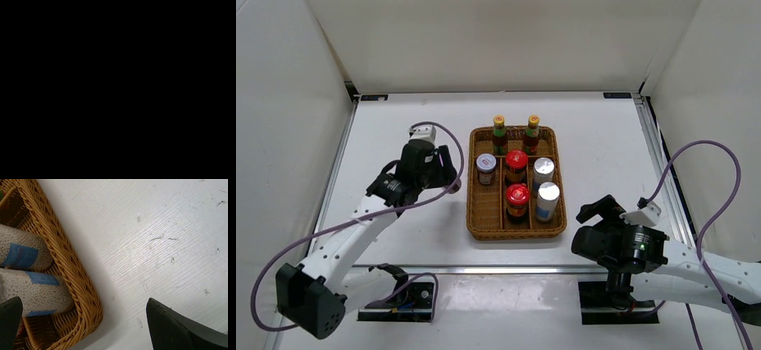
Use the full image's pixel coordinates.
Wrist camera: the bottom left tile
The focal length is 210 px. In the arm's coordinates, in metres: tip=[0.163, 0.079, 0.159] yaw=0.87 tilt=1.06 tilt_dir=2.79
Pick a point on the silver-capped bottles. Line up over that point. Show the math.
Silver-capped bottles: at (3, 247)
Spot straight below the gripper: (148, 299)
Error right in the picture ≈ -0.157 m
Error up in the picture ≈ 0.067 m
Picture right, in the arm's axes = (cos(yaw), sin(yaw)) = (cos(0.87), sin(0.87)) = (0.645, 0.764)
Picture up, in the arm's axes = (-sin(yaw), cos(yaw)) = (-0.764, 0.645)
Move = error right × picture right + error up × picture up = -0.157 × (0.645, 0.764) + 0.067 × (-0.764, 0.645) = (-0.152, -0.077) m
New position = tip + move = (0.163, 0.079) + (-0.152, -0.077) = (0.011, 0.002) m
Length of the move = √((-0.152)² + (-0.077)²) = 0.170 m
Lined up already (within 0.02 m)? 0.170 ≥ 0.02, so no
